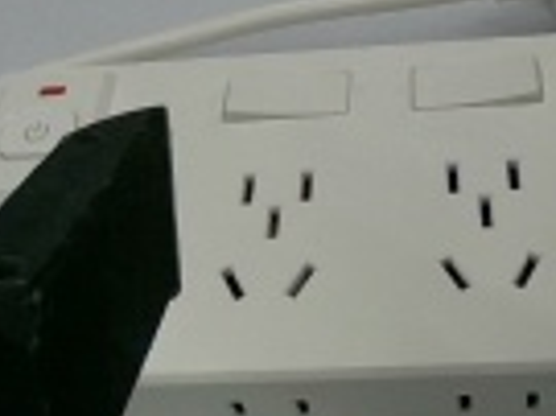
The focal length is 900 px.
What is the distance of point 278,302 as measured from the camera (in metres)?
0.18

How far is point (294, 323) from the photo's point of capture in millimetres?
174

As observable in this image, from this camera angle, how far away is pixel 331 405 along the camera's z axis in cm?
17.5

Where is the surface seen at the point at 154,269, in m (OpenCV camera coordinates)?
(-0.012, 0.006, 0.096)

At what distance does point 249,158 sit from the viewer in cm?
20.0

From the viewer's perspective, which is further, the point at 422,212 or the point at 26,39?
the point at 26,39

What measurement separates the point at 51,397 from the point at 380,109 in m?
0.14

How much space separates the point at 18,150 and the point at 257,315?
0.243 ft

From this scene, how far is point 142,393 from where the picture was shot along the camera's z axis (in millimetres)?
177

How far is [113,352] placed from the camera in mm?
85

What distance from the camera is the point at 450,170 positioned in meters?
0.19

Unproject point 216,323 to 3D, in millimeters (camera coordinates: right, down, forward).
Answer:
(-11, 22, 178)

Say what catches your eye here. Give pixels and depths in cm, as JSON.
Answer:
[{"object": "power strip", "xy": [455, 212], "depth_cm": 18.1}]

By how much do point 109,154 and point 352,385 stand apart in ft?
0.30

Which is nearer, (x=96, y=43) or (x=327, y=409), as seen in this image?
(x=327, y=409)

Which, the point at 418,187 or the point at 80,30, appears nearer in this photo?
the point at 418,187

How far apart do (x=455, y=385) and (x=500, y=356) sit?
1.1cm

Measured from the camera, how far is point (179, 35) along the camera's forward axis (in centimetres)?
24.5
